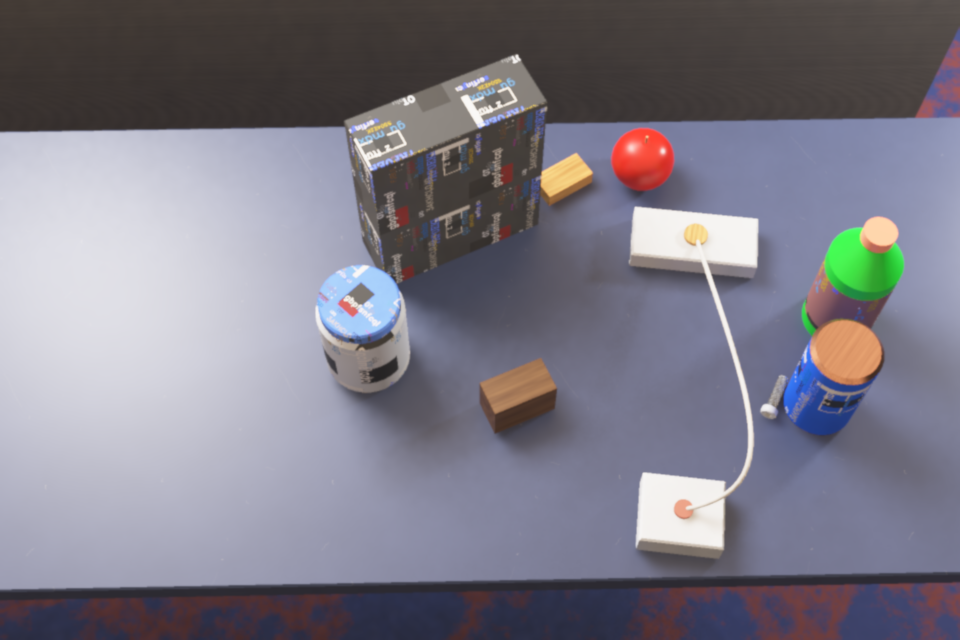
<question>depth of the spot at pixel (144, 513)
No need to be exact.</question>
<answer>121cm.</answer>
<question>depth of the bolt near (774, 398)
No need to be exact.</question>
<answer>125cm.</answer>
<question>depth of the box near (449, 168)
No need to be exact.</question>
<answer>119cm.</answer>
<question>depth of the block near (518, 395)
No need to be exact.</question>
<answer>121cm.</answer>
